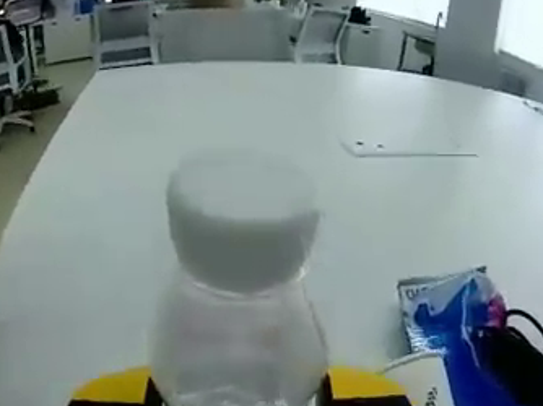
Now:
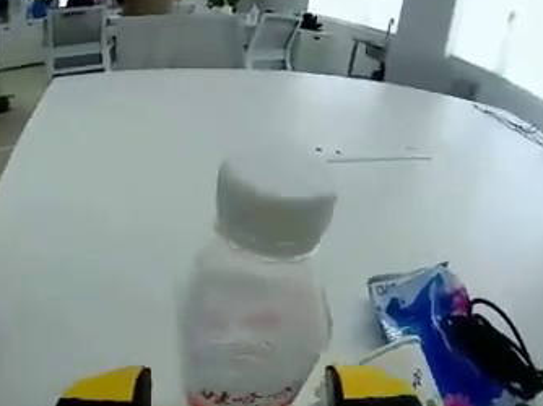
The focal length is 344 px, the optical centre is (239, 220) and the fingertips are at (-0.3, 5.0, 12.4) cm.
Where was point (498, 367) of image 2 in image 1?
[526, 391]
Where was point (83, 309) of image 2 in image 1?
[104, 303]
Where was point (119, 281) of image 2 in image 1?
[142, 276]
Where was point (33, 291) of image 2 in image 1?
[55, 283]
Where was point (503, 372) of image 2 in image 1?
[531, 397]
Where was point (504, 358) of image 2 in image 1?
[536, 378]
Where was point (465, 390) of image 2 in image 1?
out of view
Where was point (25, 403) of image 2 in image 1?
[45, 390]
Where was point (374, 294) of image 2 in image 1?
[404, 298]
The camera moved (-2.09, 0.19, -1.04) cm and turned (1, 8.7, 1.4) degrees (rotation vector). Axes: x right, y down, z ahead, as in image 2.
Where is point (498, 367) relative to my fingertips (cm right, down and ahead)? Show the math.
Same point in image 1: (526, 391)
Lens distortion: too large to triangulate
Depth ≈ 17.0 cm
Right of the camera ≈ 17.8 cm
Down from the camera ≈ 10.2 cm
From the fingertips = (right, down, depth) - fingertips = (17.8, 10.2, 17.0) - (-0.3, 5.0, 12.4) = (18.1, 5.2, 4.6) cm
Between the fingers? no
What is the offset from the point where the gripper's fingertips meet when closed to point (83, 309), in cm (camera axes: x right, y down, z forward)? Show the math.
Same point in image 1: (104, 303)
Lens distortion: too large to triangulate
Depth ≈ 24.7 cm
Right of the camera ≈ -12.4 cm
Down from the camera ≈ 7.1 cm
From the fingertips = (right, down, depth) - fingertips = (-12.4, 7.1, 24.7) - (-0.3, 5.0, 12.4) = (-12.1, 2.1, 12.3) cm
Between the fingers? no
